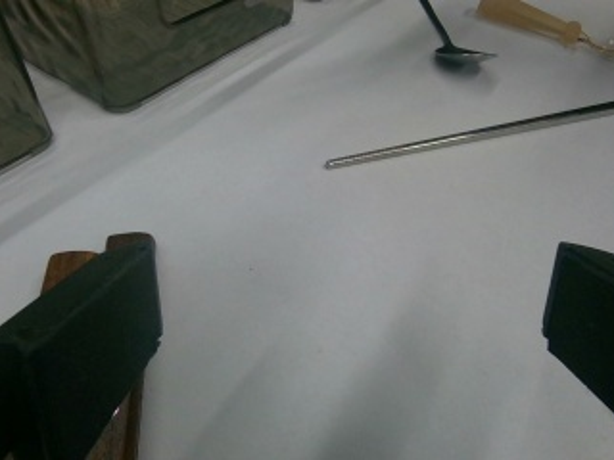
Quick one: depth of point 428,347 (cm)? 14.4cm.
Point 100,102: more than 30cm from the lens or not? No.
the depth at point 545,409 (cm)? 13.5cm.
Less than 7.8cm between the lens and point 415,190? No.
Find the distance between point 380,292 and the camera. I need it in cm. 15.6cm.
